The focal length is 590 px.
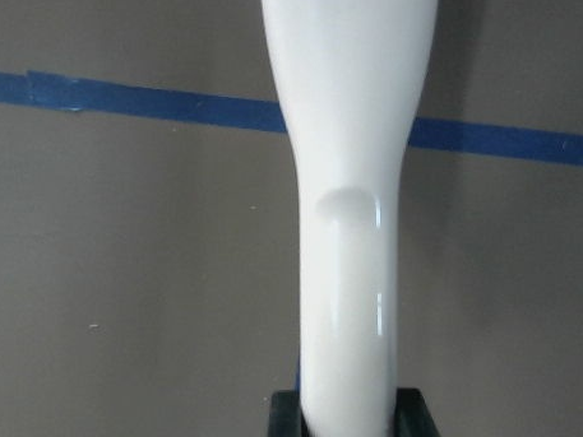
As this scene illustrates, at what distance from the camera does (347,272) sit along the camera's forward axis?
5.39 inches

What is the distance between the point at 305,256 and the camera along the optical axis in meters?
0.145

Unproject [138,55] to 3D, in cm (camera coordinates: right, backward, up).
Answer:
(-4.8, -18.5, 5.1)

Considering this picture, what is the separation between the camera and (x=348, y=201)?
13.6cm

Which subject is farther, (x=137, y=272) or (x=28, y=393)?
(x=28, y=393)

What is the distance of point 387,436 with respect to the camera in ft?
0.467

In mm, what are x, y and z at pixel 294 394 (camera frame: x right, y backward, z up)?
(1, -156, -46)

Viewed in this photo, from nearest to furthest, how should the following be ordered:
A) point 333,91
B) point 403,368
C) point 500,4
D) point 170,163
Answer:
point 333,91, point 500,4, point 170,163, point 403,368

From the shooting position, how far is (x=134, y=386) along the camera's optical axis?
0.772 ft

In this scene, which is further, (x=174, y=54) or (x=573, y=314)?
(x=573, y=314)

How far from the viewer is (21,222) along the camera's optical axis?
0.694 feet

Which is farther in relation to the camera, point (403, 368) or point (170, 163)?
point (403, 368)

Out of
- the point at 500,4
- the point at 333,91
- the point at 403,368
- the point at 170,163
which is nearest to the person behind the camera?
the point at 333,91

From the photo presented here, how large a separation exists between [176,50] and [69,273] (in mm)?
92

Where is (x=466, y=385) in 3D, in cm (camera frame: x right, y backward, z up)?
(6.6, -22.3, -6.3)

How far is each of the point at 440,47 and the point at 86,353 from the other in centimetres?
17.1

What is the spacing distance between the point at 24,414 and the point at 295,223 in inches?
5.60

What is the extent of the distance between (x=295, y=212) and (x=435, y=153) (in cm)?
5.0

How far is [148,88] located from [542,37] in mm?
122

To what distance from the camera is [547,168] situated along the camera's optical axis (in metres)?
0.188

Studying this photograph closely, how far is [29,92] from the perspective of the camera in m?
0.193

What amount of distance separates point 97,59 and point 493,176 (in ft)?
0.434

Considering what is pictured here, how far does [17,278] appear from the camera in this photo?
0.723 ft
